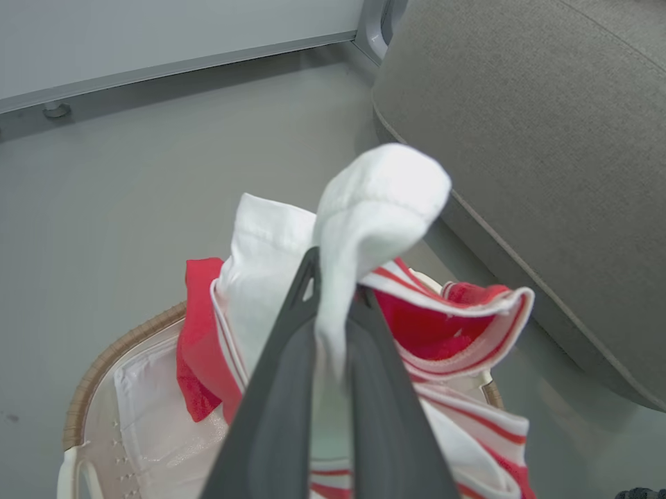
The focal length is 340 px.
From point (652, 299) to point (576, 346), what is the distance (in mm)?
124

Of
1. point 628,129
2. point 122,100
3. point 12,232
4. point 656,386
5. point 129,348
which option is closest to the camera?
point 129,348

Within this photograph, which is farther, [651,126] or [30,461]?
[30,461]

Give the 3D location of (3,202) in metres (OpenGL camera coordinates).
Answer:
(-0.439, 0.062, -0.419)

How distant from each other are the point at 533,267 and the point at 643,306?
0.336ft

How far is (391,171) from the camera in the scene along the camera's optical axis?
3.04 inches

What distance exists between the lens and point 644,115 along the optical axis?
0.270 metres

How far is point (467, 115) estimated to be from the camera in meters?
0.373

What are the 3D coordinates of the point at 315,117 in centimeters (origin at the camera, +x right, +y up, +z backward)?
(-3.1, 24.8, -62.4)

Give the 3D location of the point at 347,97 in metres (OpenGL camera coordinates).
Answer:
(0.030, 0.307, -0.672)

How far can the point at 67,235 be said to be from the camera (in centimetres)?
41.9

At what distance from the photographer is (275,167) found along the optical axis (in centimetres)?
54.6

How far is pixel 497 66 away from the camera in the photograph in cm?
33.0

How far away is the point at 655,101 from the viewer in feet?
0.869

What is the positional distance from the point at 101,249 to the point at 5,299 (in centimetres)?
11.4

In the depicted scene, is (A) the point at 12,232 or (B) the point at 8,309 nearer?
(B) the point at 8,309

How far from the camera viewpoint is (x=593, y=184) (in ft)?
1.011

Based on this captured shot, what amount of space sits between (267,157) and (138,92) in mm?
262

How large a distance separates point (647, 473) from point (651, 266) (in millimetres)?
331

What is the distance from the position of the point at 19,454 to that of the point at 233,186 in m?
0.391

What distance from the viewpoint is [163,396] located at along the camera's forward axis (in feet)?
0.914

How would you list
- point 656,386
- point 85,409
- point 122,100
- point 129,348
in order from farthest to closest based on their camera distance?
point 122,100 > point 656,386 > point 129,348 > point 85,409

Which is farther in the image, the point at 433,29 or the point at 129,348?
the point at 433,29
